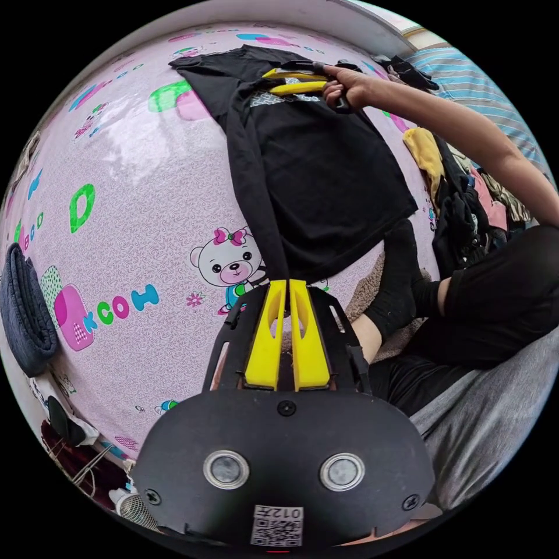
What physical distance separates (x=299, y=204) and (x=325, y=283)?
0.536 ft

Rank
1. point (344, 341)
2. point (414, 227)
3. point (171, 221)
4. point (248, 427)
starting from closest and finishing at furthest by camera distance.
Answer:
point (248, 427), point (344, 341), point (171, 221), point (414, 227)

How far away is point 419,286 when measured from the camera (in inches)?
12.42

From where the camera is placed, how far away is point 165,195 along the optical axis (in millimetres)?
215

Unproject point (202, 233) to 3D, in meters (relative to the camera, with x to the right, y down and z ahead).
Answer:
(-0.130, -0.083, 0.245)

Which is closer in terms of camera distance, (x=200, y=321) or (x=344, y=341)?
(x=344, y=341)

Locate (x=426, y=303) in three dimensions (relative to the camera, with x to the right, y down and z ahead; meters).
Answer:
(0.353, 0.047, 0.304)

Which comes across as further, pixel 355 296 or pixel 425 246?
pixel 425 246

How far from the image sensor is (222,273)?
264 mm

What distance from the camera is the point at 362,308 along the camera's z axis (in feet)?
0.989

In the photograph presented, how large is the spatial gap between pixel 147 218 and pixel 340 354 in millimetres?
327

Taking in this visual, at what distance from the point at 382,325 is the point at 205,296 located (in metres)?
0.341

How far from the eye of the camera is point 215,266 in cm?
25.8

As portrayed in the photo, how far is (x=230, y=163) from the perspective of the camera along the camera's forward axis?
0.768 ft

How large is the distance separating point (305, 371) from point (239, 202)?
25.5 centimetres

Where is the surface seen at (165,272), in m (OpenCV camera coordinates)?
(-0.195, -0.019, 0.235)

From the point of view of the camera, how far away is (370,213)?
13.45 inches

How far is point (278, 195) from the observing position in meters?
0.272

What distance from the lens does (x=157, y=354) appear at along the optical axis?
0.786 feet

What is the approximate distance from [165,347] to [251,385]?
28.5 cm

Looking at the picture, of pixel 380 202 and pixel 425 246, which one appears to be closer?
pixel 380 202

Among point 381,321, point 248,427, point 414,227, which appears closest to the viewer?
point 248,427

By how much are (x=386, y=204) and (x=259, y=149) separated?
0.345 metres
